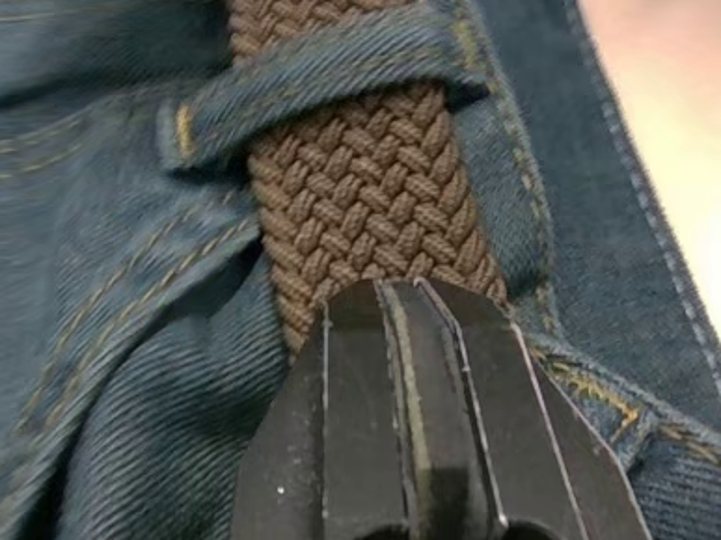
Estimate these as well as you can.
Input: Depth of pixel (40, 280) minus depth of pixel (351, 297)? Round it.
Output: 0.04 meters.
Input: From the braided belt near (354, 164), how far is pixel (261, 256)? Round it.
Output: 0.02 meters.
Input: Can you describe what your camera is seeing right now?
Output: I see my dark gripper jaws in front of a brown woven belt threaded through a loop on a pair of blue jeans.
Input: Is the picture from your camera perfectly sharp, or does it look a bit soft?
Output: It looks a bit soft, though the larger textures are still clear.
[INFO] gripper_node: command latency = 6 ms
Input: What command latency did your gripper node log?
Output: The logged command latency was 6 ms.
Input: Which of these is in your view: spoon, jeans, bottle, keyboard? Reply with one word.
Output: Jeans
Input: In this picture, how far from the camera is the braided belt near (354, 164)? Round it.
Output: 0.11 meters.
